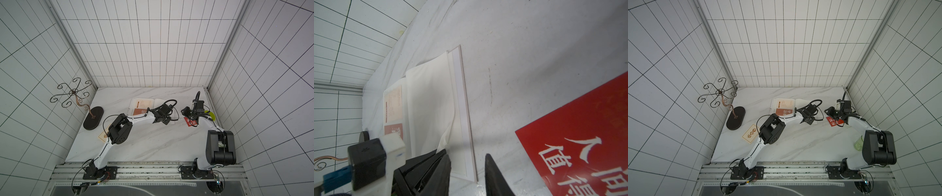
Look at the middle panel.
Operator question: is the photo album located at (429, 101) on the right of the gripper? no
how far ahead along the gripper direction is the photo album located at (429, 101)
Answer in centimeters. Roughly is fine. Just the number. 18
